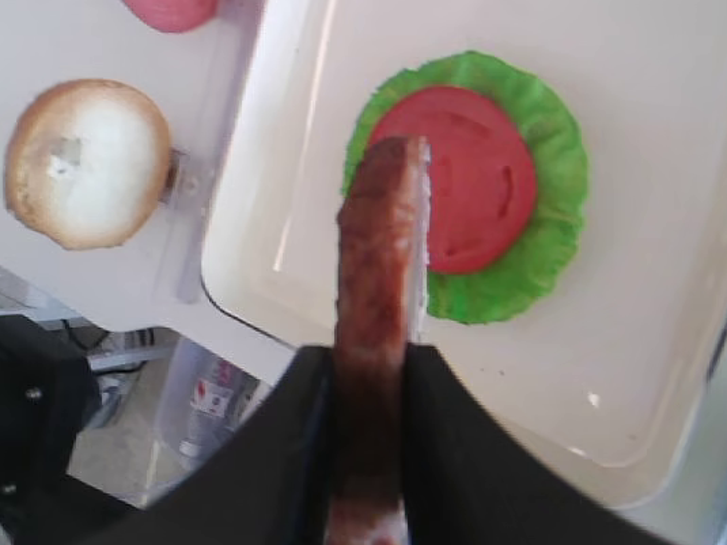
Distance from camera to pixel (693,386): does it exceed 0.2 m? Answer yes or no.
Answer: yes
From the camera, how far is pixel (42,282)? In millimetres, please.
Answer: Somewhere near 475 mm.
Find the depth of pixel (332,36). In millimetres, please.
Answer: Approximately 356 mm.
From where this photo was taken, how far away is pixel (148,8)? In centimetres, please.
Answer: The camera is 33.9 cm from pixel (148,8).
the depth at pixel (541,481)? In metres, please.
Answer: That's 0.076 m.
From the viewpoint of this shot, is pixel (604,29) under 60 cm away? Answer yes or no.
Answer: yes
